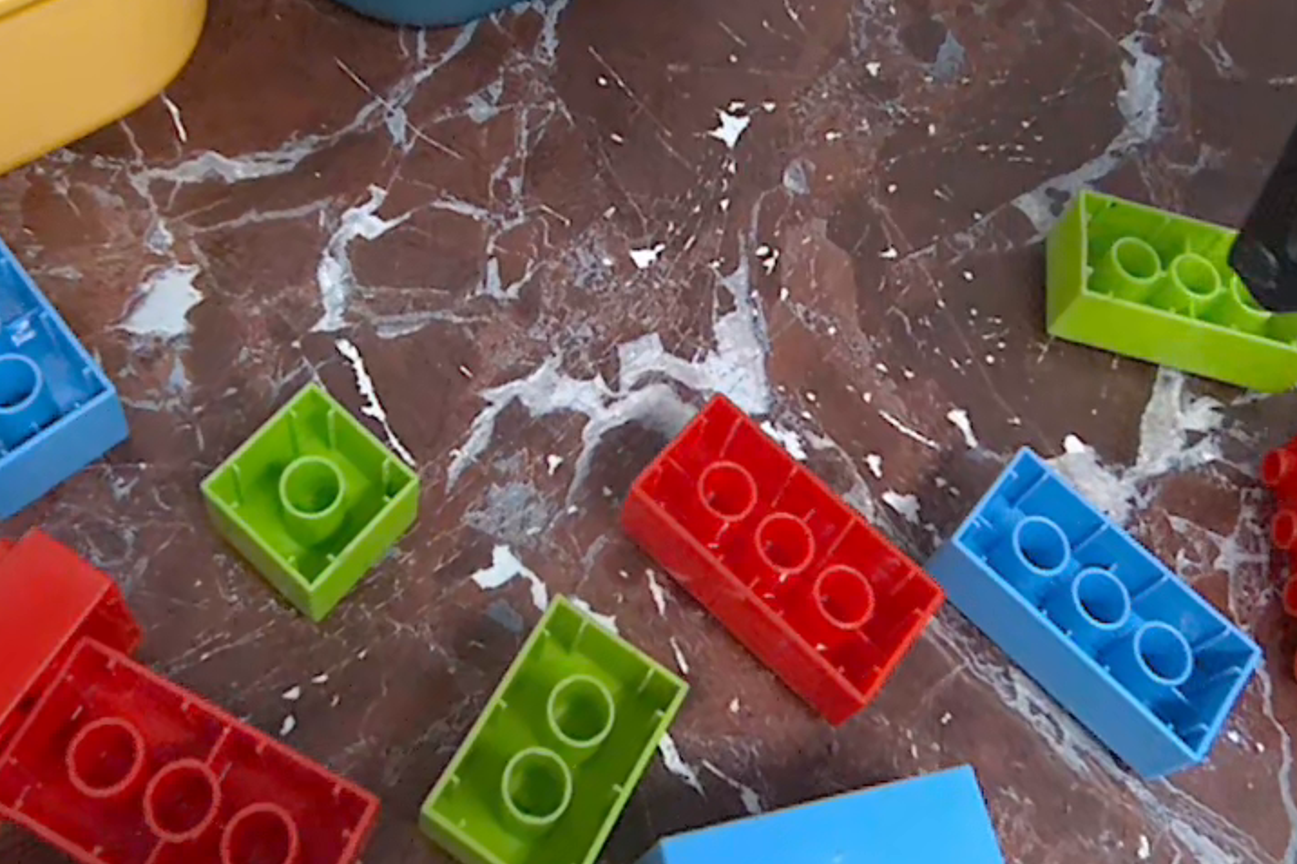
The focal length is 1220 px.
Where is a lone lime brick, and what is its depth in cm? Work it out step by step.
Location: (1174, 290)
Endpoints: (1168, 367), (1207, 222)
Size in the image = sqrt((1207 - 1168)^2 + (367 - 222)^2) = 150 px
Physical size: about 4.0 cm
Distance = focal length * physical size / size in the image = 1220 * 4.0 / 150 = 32.5 cm
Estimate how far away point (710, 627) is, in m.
0.27
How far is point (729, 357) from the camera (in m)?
0.31
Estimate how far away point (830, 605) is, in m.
0.27
